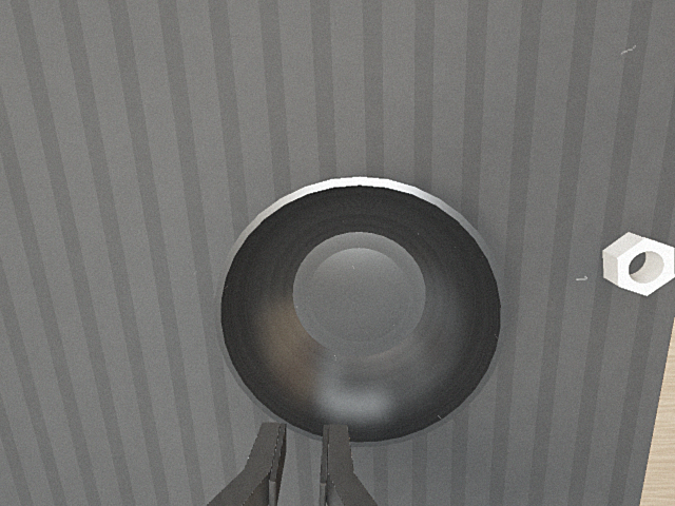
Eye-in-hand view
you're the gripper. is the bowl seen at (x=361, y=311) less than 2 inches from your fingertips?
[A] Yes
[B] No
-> [B]
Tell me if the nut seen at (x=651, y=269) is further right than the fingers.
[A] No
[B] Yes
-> [B]
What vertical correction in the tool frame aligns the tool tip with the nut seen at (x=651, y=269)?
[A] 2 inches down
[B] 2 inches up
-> [B]
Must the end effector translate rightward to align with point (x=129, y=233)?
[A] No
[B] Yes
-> [A]
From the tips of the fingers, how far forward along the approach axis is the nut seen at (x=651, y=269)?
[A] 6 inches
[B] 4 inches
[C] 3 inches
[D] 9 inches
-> [C]
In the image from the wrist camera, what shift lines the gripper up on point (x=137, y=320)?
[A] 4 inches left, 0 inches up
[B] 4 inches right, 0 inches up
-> [A]
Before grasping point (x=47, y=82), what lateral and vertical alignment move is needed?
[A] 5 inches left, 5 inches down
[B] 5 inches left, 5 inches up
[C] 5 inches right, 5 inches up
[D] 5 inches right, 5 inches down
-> [B]
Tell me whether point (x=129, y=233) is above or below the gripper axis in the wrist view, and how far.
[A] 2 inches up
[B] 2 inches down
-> [A]
